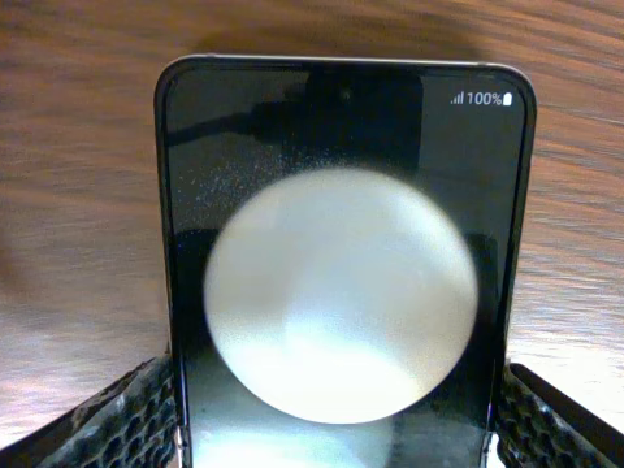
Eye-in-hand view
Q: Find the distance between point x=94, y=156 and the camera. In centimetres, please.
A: around 8.8 cm
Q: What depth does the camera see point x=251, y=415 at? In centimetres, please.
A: around 8.7 cm
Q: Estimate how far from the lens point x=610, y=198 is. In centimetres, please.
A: around 9.2 cm
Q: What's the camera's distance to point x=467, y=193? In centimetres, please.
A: around 7.5 cm
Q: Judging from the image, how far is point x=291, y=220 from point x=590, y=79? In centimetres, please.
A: around 7.1 cm
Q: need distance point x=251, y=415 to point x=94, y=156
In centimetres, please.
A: around 6.1 cm
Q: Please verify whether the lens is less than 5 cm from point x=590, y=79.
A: no
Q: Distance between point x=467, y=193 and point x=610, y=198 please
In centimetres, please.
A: around 4.5 cm
